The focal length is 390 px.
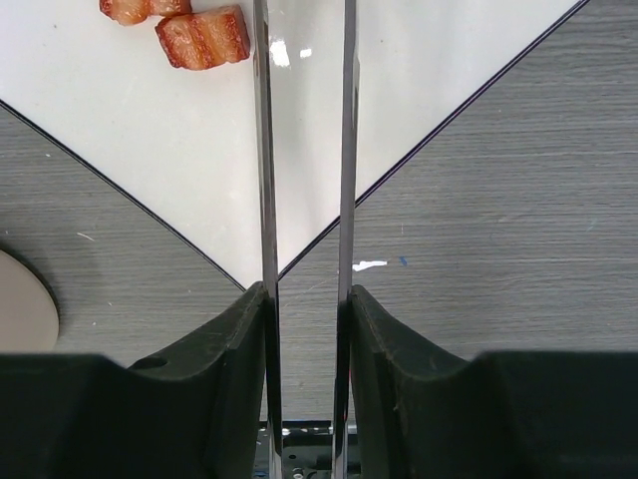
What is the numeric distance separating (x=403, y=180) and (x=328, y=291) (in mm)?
87

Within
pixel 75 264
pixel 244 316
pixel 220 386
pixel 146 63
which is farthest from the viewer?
pixel 75 264

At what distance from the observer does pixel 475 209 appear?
0.747 ft

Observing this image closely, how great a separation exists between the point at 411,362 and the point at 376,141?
0.141 m

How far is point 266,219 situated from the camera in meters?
0.210

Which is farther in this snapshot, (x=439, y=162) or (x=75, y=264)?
(x=75, y=264)

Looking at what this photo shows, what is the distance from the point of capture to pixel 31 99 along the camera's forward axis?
0.181 metres

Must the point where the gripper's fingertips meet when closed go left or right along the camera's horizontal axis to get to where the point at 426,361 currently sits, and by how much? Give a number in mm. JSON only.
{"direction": "right", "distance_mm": 24}

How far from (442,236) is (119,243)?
0.197 m

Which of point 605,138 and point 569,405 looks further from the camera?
point 605,138

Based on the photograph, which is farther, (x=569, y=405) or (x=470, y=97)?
(x=470, y=97)

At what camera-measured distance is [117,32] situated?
172 mm

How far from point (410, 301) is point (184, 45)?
0.196 meters

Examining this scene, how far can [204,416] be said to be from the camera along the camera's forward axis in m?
0.063

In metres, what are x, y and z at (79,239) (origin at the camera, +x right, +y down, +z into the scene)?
(-0.143, -0.003, 0.237)

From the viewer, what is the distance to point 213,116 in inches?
7.44

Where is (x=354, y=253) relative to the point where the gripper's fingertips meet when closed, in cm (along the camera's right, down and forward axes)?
(2.7, -1.2, 9.3)

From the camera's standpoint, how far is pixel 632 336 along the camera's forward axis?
0.277m

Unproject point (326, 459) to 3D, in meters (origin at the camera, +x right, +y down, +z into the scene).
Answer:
(0.011, 0.188, 0.339)

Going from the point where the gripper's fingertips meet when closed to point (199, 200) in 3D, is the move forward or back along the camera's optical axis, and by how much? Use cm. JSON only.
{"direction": "forward", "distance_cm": 5.7}

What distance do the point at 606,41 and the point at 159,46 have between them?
0.685ft

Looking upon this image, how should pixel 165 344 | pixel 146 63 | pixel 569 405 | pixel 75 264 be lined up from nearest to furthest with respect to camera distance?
pixel 569 405 → pixel 146 63 → pixel 75 264 → pixel 165 344

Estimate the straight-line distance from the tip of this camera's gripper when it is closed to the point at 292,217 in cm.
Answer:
6.9

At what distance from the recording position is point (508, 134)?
0.676 ft

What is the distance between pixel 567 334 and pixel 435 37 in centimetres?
22.7

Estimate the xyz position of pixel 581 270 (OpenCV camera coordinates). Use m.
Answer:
(0.172, 0.017, 0.249)

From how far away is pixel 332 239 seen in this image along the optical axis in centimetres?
23.8
